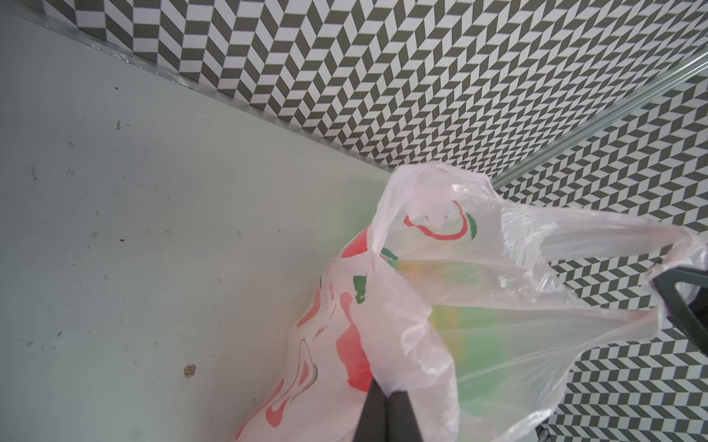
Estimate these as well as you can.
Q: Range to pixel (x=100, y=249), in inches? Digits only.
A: 10
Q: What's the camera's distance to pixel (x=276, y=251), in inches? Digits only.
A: 15
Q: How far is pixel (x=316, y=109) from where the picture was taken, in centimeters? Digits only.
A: 51
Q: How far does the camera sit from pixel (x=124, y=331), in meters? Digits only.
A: 0.25
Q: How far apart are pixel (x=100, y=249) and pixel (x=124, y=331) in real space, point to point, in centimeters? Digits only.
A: 8
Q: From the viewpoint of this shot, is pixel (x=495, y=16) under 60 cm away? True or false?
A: true
